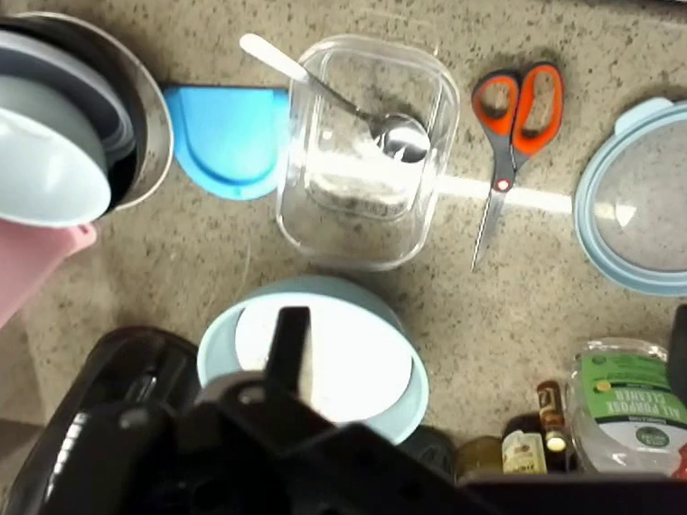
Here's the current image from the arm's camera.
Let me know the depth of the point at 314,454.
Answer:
9.2 centimeters
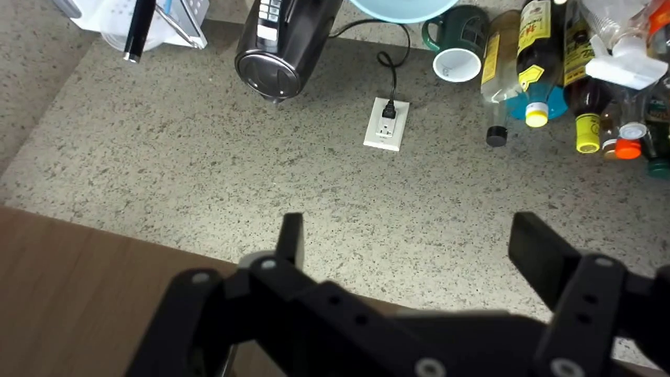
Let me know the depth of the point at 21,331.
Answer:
34.2 centimeters
